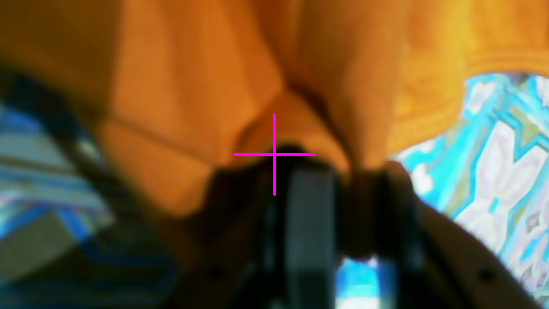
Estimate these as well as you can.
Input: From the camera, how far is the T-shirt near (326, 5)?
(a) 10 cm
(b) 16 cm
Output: a
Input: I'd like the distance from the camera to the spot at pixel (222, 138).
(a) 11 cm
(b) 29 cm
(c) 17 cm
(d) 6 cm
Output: a
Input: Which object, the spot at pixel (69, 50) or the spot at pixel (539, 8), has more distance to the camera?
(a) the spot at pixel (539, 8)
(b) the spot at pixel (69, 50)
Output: a
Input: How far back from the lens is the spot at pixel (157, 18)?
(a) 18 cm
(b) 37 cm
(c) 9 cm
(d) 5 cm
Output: c
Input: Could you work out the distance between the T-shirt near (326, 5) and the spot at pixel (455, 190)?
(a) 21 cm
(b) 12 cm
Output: b
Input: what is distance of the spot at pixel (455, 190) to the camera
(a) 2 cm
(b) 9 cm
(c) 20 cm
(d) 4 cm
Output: c
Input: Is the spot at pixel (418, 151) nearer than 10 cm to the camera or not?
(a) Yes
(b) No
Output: b
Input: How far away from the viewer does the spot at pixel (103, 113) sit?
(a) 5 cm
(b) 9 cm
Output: b
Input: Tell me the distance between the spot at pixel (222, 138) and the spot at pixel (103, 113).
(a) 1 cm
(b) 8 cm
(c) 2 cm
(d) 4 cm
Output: c
